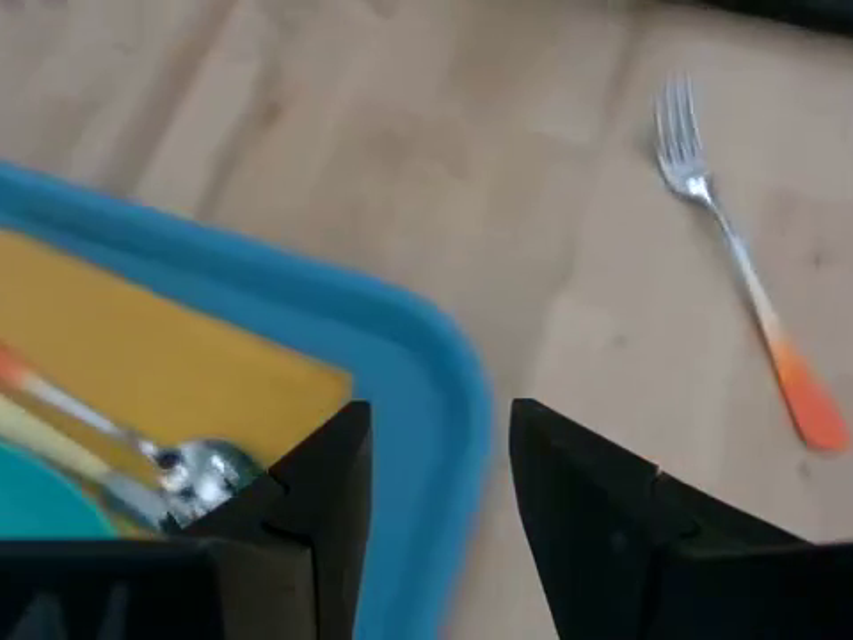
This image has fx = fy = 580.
To place a caption next to the fork @ (816, 416) inside the gap between the fork @ (816, 416) and the gripper, should it sit to the right or left of the fork @ (816, 416)? Answer: left
If I push the spoon @ (208, 470) from its left side, will it move away from the centre or toward the centre of the photo? Answer: toward the centre
Someone behind the camera has a finger on the spoon @ (208, 470). Should I tell them to slide it left or right to reach the fork @ (816, 416)? Answer: right
